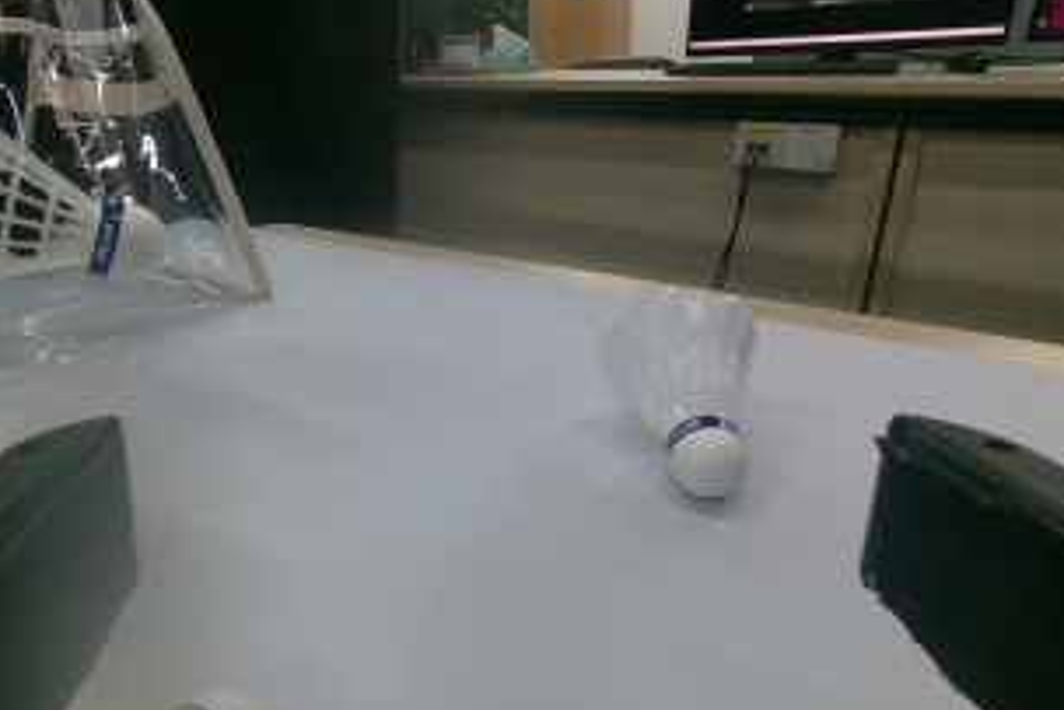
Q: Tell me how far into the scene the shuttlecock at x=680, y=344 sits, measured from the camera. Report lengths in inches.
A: around 11.3 inches
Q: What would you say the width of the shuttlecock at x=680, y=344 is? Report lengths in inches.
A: around 1.8 inches
